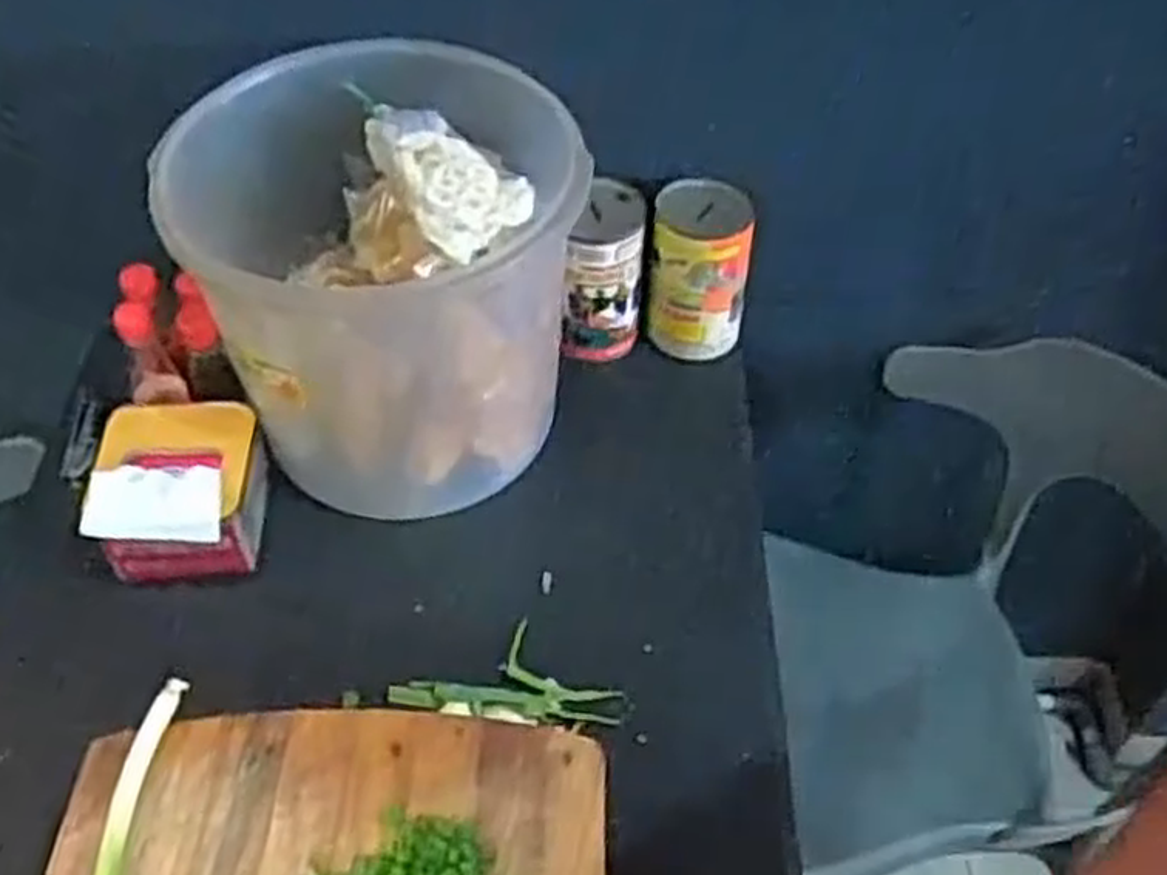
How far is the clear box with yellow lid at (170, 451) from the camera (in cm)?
84.9
